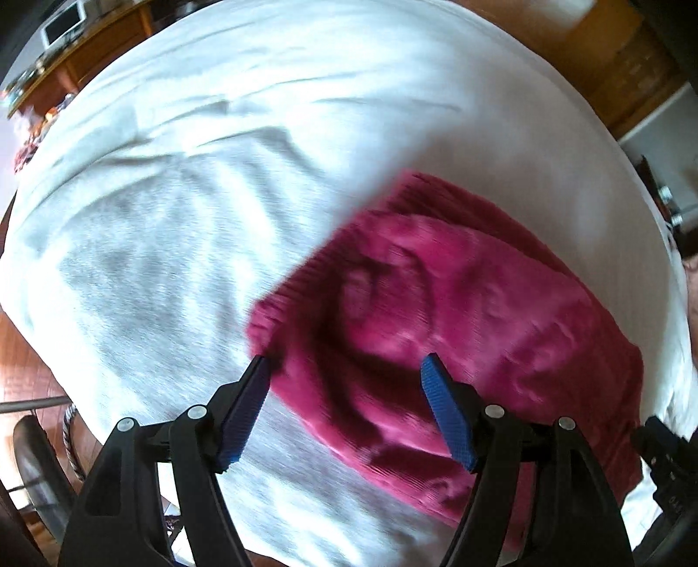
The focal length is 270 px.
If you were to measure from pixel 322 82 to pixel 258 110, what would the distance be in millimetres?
67

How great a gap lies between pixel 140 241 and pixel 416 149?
25.5cm

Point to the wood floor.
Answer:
(26, 349)

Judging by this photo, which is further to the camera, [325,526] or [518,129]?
[518,129]

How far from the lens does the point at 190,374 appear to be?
0.580 feet

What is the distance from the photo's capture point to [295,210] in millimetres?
209

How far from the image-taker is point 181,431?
6.1cm

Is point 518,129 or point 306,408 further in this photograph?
point 518,129

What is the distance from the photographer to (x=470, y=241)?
0.155 m

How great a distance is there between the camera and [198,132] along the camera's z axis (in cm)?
19.9

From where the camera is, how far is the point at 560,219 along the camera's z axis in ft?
0.693

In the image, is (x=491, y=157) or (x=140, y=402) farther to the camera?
(x=491, y=157)

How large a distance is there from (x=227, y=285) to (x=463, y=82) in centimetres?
31.7

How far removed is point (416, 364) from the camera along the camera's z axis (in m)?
0.153

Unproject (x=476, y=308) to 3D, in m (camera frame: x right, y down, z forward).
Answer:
(0.080, 0.009, 0.153)

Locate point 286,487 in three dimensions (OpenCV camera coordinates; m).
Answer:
(-0.042, 0.141, 0.156)

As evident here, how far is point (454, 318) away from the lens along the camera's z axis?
153mm
